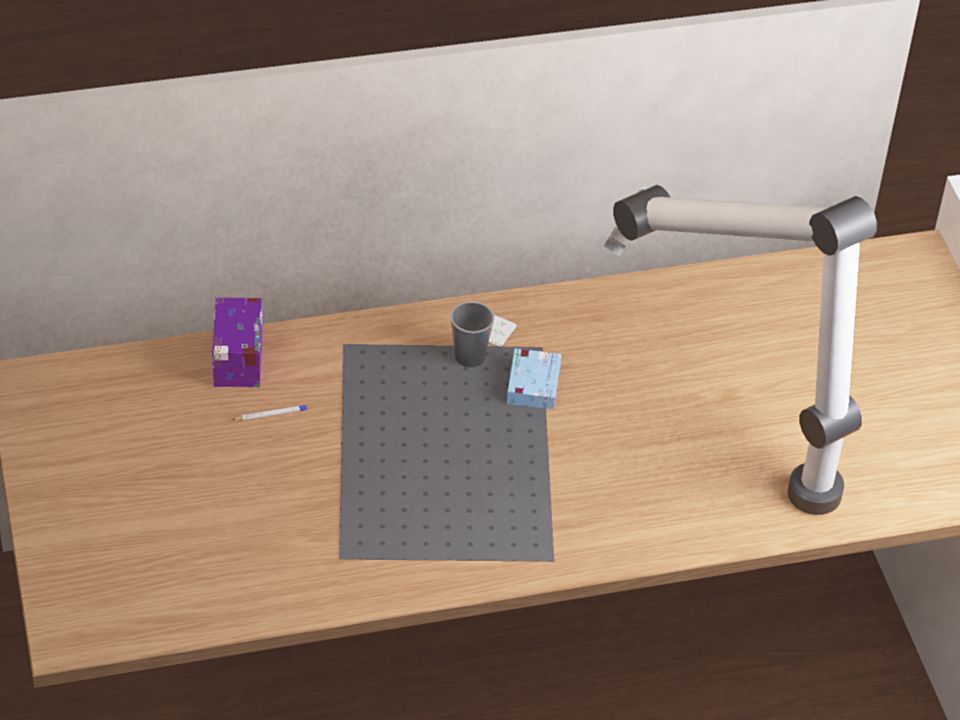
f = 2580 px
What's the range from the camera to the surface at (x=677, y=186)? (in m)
4.31
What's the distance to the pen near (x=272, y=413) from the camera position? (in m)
3.79
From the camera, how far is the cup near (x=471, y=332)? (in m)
3.82
